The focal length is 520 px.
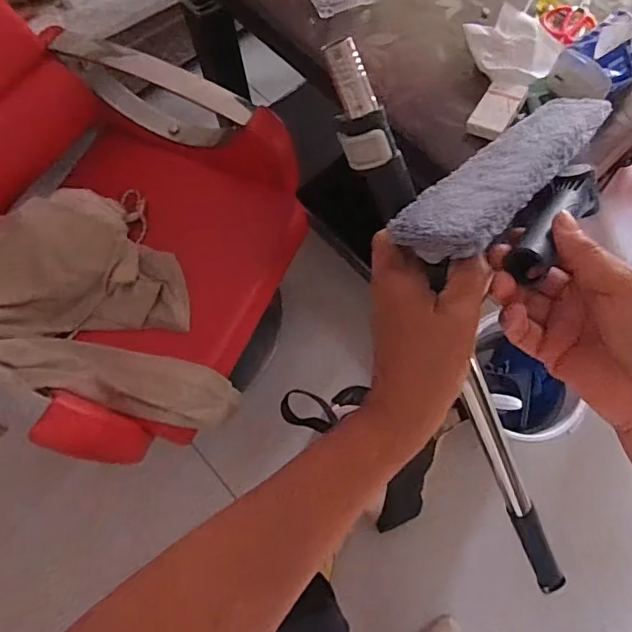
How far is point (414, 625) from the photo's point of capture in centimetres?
115.4

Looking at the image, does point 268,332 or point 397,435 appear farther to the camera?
point 268,332

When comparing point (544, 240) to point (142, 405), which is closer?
point (544, 240)

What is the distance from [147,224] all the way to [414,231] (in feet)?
2.843

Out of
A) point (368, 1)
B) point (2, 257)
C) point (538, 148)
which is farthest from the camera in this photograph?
point (2, 257)

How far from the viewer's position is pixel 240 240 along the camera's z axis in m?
0.973

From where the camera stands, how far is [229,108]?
0.912 m

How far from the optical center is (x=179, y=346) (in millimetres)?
952

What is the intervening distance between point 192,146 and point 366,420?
839mm

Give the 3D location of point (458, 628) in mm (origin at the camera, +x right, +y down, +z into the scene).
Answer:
(305, 646, 1142)

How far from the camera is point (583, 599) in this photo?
1076mm

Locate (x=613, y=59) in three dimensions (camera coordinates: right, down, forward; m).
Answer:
(0.420, -0.361, 0.653)

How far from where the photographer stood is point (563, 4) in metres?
0.776

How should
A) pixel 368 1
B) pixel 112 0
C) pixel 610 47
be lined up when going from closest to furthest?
pixel 610 47
pixel 368 1
pixel 112 0

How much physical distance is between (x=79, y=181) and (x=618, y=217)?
58.64 inches

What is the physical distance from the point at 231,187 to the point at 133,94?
0.292 m

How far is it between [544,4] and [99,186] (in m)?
0.926

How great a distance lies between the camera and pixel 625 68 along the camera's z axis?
649mm

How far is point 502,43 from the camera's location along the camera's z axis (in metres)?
0.696

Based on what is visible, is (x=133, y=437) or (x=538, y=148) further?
(x=133, y=437)

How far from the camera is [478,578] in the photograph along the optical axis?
1158 mm

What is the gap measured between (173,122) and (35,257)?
37.2 centimetres

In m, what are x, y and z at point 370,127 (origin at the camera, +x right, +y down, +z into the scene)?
(0.030, -0.103, 0.270)
